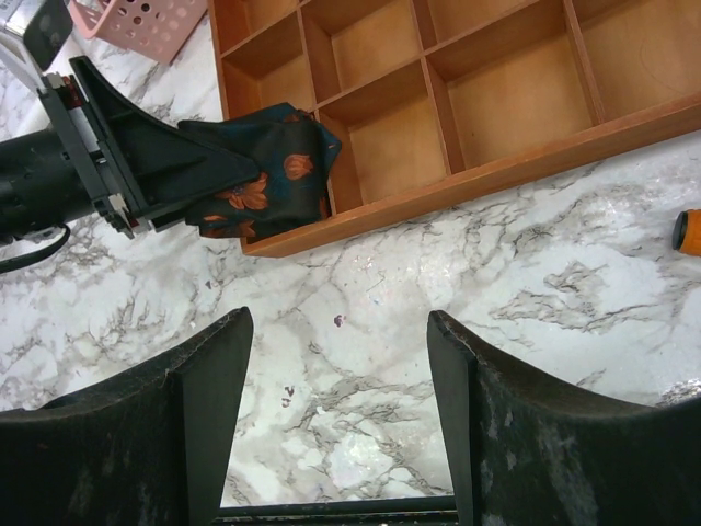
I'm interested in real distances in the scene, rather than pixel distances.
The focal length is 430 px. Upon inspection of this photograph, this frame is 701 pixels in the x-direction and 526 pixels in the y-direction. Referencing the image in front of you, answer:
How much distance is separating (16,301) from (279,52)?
21.38 inches

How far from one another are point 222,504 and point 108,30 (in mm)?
460

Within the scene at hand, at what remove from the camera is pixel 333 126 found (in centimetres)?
32.3

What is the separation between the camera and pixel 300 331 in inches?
14.41

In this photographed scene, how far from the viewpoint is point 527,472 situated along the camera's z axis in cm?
6.4

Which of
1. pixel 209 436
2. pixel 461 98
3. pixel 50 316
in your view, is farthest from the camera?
pixel 50 316

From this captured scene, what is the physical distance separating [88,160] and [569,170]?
0.291 meters

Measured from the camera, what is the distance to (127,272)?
48.7 centimetres

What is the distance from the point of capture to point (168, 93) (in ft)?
1.525

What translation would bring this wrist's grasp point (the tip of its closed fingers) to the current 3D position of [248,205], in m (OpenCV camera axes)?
(-0.067, -0.061, 0.144)

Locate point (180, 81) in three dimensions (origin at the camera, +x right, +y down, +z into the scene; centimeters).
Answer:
(-18.6, -19.8, 45.6)

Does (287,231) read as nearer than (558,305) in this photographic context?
No

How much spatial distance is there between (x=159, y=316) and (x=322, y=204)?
0.260 meters

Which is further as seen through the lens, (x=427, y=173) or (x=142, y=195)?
(x=427, y=173)

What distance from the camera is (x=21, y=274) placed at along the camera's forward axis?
0.609 m

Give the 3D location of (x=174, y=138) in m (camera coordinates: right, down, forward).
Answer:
(-0.117, -0.083, 0.278)

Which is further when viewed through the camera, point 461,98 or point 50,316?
point 50,316

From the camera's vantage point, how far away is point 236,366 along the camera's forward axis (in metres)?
0.132

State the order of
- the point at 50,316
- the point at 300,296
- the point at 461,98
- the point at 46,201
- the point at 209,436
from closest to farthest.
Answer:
1. the point at 209,436
2. the point at 46,201
3. the point at 461,98
4. the point at 300,296
5. the point at 50,316

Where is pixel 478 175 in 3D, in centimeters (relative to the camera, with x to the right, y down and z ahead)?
(7.2, -5.2, 24.9)

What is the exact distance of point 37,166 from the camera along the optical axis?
244 millimetres

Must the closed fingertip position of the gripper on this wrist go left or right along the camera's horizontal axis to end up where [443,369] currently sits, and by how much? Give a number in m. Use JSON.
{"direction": "right", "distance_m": 0.032}

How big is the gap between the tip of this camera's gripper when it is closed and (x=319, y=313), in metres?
0.211

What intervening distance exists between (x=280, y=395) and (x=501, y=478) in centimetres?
32.0

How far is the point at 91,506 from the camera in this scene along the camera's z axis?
0.064 m

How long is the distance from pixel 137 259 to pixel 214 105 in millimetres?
191

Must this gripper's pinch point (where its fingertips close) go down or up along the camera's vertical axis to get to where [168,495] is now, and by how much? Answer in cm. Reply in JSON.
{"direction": "down", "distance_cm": 2.7}
